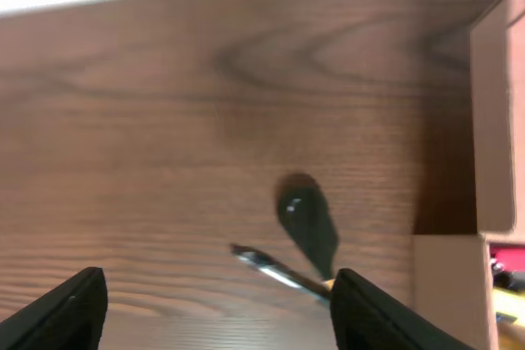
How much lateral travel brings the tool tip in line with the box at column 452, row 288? Just about 16.8 centimeters to the right.
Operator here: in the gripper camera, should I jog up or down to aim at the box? Go down.
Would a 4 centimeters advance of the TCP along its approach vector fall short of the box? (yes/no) yes
